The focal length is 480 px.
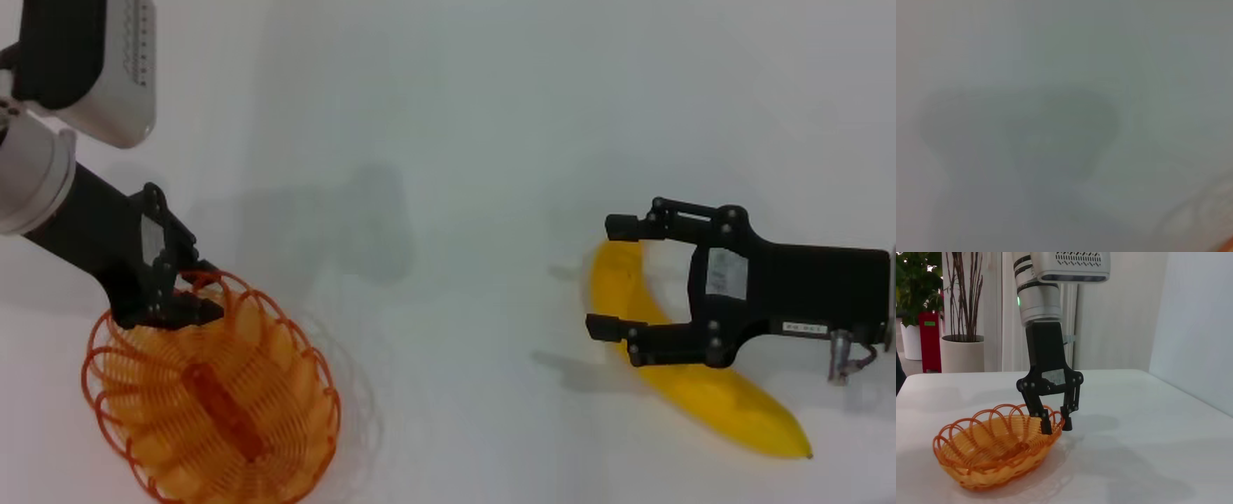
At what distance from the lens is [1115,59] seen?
28.4 cm

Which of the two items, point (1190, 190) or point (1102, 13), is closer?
point (1190, 190)

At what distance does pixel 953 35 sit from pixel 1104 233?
6.03 inches

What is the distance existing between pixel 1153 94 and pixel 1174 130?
0.025 metres

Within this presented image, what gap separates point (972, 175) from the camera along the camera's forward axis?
0.855 feet

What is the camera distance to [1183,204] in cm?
24.7

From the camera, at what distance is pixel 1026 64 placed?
0.286 metres

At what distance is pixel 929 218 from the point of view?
25.3cm

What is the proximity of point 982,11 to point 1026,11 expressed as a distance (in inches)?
1.12

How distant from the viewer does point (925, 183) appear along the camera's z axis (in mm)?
261

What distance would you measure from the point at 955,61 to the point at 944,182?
7.6cm

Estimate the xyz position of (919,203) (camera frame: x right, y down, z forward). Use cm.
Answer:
(-7.7, 4.2, 25.6)

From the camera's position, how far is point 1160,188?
9.88 inches

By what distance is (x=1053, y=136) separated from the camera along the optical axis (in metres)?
0.267

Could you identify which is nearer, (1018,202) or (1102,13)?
(1018,202)

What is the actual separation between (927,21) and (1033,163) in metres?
0.119

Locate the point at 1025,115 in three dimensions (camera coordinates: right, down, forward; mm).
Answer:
(-22, -6, 273)

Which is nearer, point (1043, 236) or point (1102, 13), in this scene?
point (1043, 236)

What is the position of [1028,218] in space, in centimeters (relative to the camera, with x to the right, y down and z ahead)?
(-1.9, 4.8, 24.9)

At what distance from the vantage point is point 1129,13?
0.296m

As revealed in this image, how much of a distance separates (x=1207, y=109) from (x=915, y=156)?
16.5 cm
